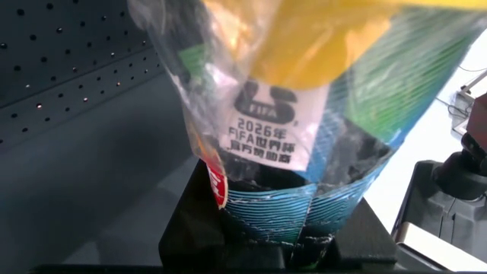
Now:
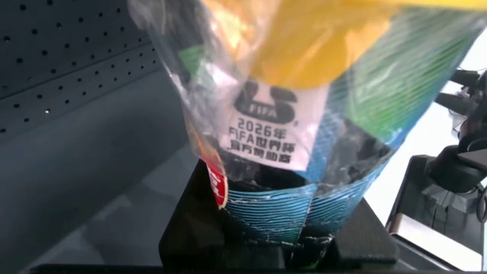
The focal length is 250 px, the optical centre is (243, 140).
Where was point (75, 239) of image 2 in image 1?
[79, 259]
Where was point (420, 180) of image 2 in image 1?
[426, 187]
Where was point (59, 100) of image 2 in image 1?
[59, 108]
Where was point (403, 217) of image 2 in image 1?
[410, 225]
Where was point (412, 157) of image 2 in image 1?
[418, 162]
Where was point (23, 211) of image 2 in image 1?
[22, 229]
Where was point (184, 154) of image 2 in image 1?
[190, 164]
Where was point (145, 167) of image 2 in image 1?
[150, 179]
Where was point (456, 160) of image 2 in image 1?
[462, 167]
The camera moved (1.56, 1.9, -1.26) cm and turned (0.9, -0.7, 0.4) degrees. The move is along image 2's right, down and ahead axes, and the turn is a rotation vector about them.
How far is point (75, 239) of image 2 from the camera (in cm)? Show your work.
Same point in image 1: (79, 259)
Lens distortion: small
With the camera's turn undone = (79, 259) rotated by (-0.9, 0.7, -0.4) degrees = (83, 264)
Shift in y = 264 - 239 = 25 px
Pixels from centre = 264 - 140 = 124 px
Depth = (focal length * move down - pixels from centre * move ahead) / shift = (250 * 1.9 - 124 * (-1.26)) / 25 = (475 - (-156.24)) / 25 = 631.24 / 25 = 25.2 cm
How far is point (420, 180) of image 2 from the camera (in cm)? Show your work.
Same point in image 1: (426, 187)
Lens distortion: small
With the camera's turn undone = (426, 187) rotated by (-0.9, 0.7, -0.4) degrees = (432, 190)
Shift in x = 432 - 420 = 12 px
Pixels from centre = 432 - 243 = 189 px
Depth = (focal length * move right - pixels from centre * move ahead) / shift = (250 * 1.56 - 189 * (-1.26)) / 12 = (390 - (-238.14)) / 12 = 628.14 / 12 = 52.3 cm
